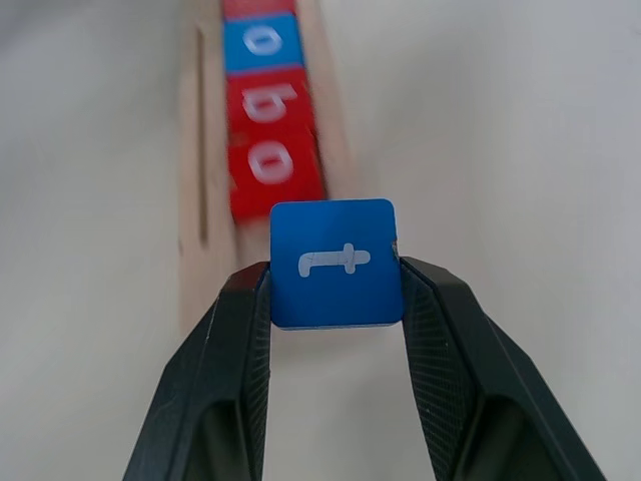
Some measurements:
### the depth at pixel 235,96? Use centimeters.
The camera is separated from pixel 235,96 by 14.1 cm.

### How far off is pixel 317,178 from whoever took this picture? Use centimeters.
Pixel 317,178 has a depth from the camera of 12.7 cm.

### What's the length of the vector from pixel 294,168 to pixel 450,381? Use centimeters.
From pixel 294,168 to pixel 450,381 it is 8.3 cm.

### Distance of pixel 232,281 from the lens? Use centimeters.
Seen from the camera, pixel 232,281 lies at a depth of 8.4 cm.

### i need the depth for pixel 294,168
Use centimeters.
The depth of pixel 294,168 is 12.8 cm.

